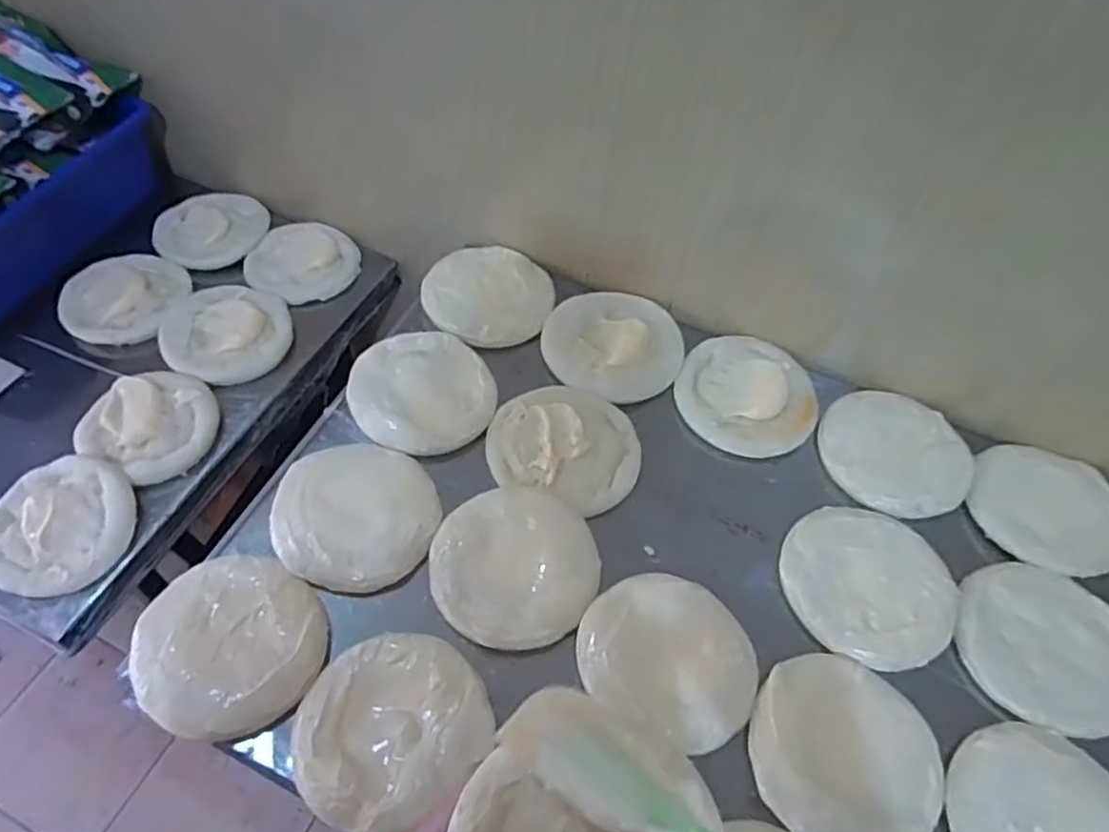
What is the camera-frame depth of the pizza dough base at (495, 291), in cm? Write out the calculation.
Edge pixels: (420, 296), (555, 296)
True size across the view ≈ 15.3 cm
Size in the image = 555 - 420 = 135 px
Focal length ≈ 690 px
Distance from the camera = focal length · true size / size in the image = 690 · 15.3 / 135 = 78.2 cm
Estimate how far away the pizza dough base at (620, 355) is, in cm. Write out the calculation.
Edge pixels: (540, 348), (684, 348)
True size across the view ≈ 16.0 cm
Size in the image = 684 - 540 = 144 px
Distance from the camera = focal length · true size / size in the image = 690 · 16.0 / 144 = 76.7 cm
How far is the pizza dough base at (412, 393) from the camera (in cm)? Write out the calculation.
Edge pixels: (345, 393), (498, 393)
True size across the view ≈ 15.5 cm
Size in the image = 498 - 345 = 153 px
Distance from the camera = focal length · true size / size in the image = 690 · 15.5 / 153 = 69.9 cm
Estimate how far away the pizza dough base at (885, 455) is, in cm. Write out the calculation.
Edge pixels: (819, 455), (973, 455)
True size across the view ≈ 15.7 cm
Size in the image = 973 - 819 = 154 px
Distance from the camera = focal length · true size / size in the image = 690 · 15.7 / 154 = 70.3 cm
